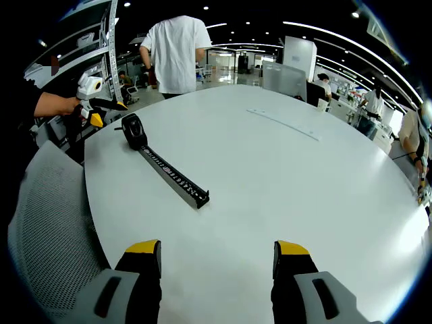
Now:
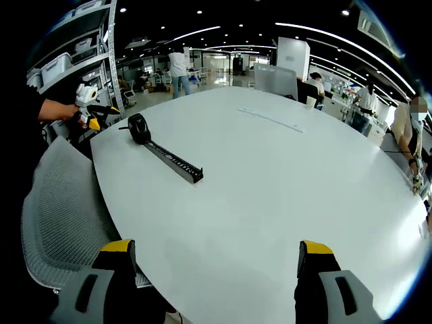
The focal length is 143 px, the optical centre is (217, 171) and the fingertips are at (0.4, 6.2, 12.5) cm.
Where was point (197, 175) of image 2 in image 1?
[202, 199]
